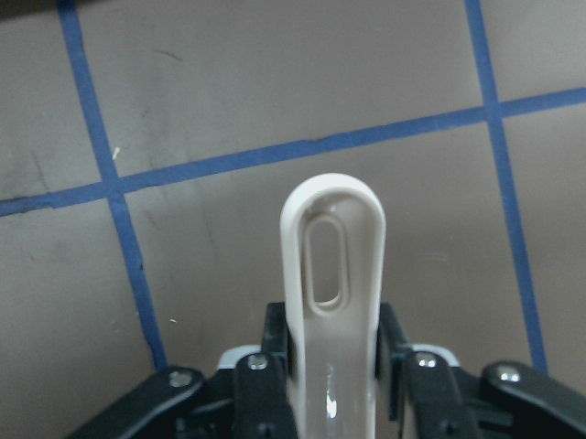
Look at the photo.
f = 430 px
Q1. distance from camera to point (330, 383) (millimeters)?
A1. 161 mm

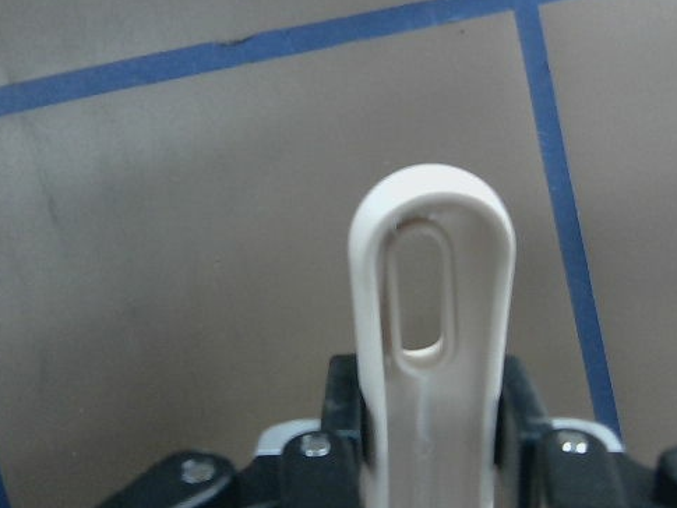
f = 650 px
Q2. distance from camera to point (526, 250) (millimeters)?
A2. 256 mm

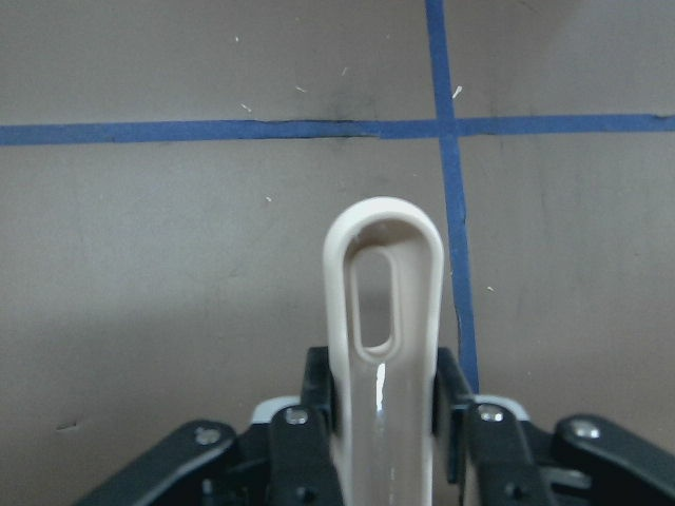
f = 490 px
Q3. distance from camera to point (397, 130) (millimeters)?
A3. 258 mm

